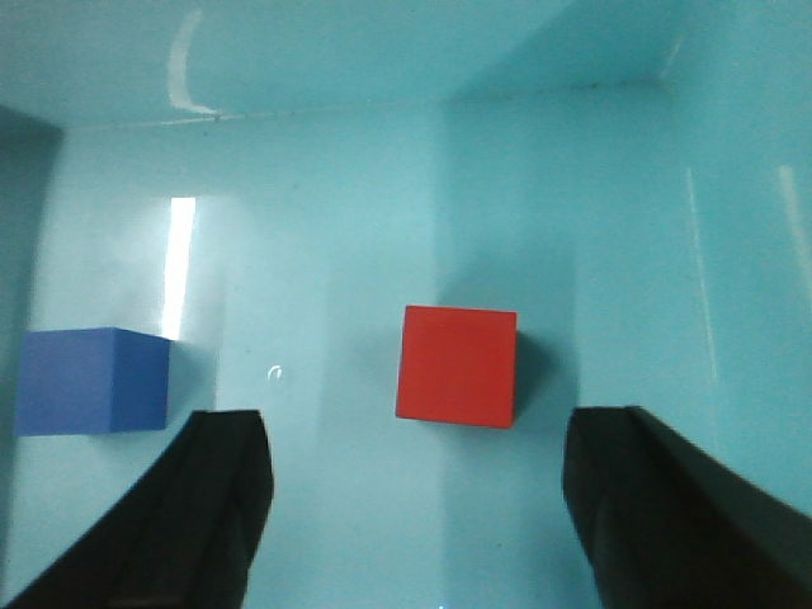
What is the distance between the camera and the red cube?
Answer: 19.2 centimetres
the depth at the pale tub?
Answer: 23.7 centimetres
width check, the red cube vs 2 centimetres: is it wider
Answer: Yes
